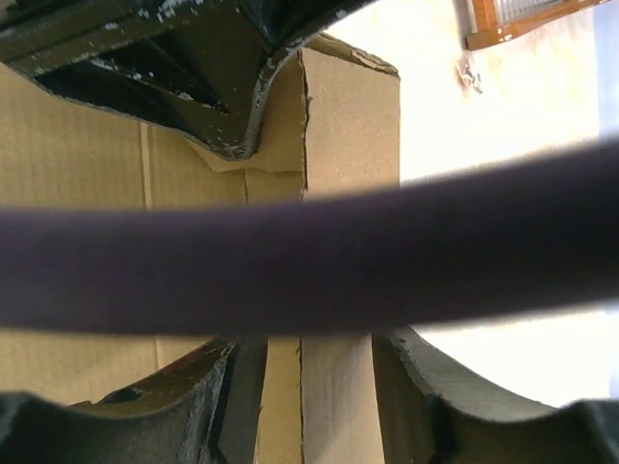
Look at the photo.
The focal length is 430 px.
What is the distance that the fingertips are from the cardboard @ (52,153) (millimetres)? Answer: 115
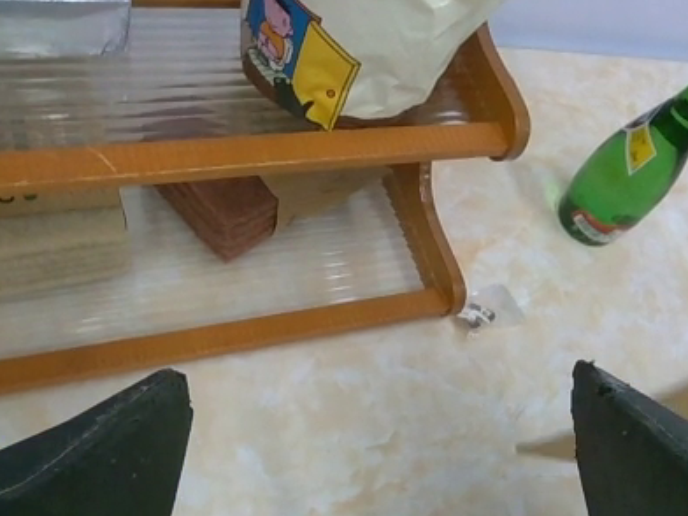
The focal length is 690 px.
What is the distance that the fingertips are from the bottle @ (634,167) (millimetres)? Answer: 447
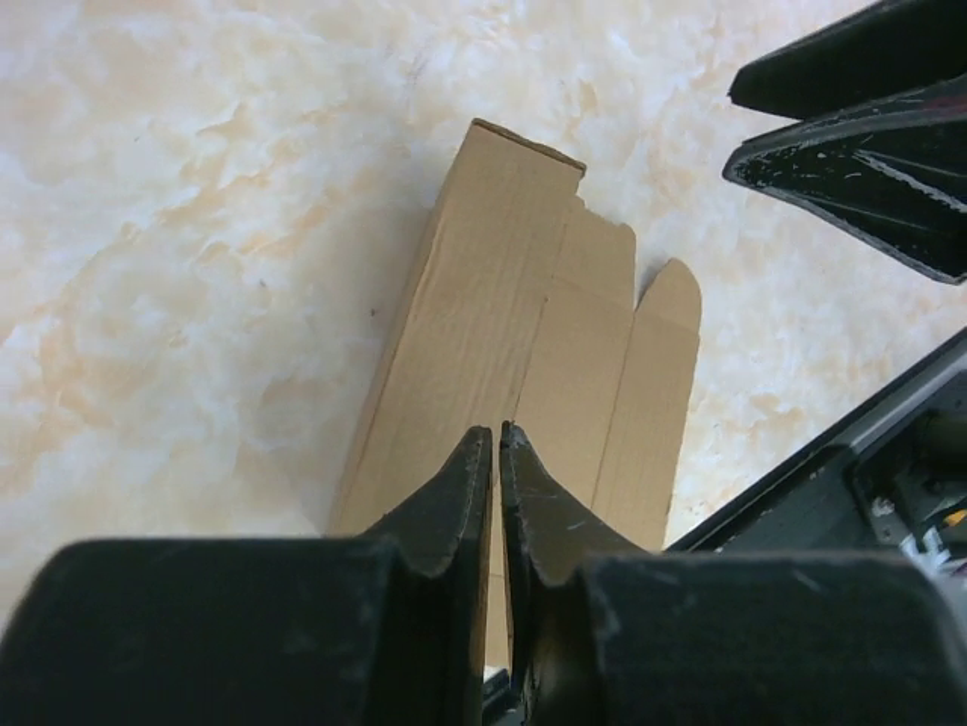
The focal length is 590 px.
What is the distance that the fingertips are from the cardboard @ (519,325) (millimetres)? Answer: 85
